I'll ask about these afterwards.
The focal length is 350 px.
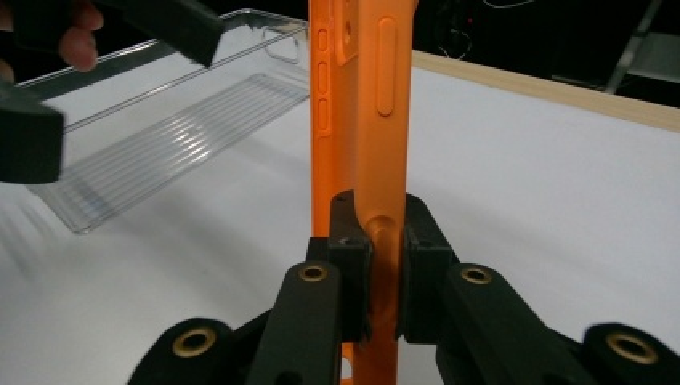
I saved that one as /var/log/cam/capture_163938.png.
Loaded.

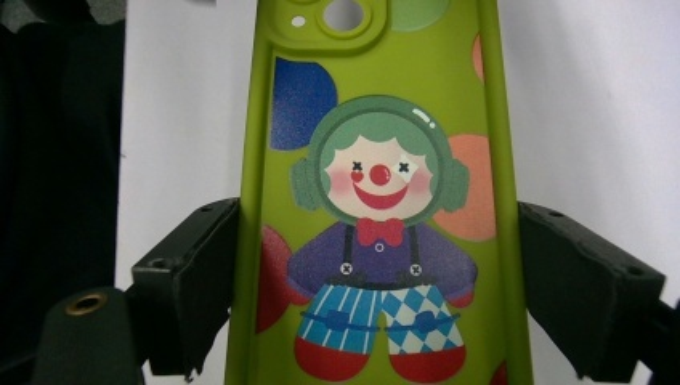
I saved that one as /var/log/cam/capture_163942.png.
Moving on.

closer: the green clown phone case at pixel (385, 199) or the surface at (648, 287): The surface at (648, 287).
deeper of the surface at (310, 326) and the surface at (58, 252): The surface at (58, 252).
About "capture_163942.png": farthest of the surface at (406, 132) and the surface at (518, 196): The surface at (518, 196).
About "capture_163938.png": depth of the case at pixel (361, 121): 7.4 centimetres.
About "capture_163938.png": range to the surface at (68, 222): 25.4 centimetres.
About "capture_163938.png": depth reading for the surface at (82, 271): 22.3 centimetres.
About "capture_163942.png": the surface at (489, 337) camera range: 7.5 centimetres.
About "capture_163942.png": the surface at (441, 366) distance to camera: 7.4 centimetres.
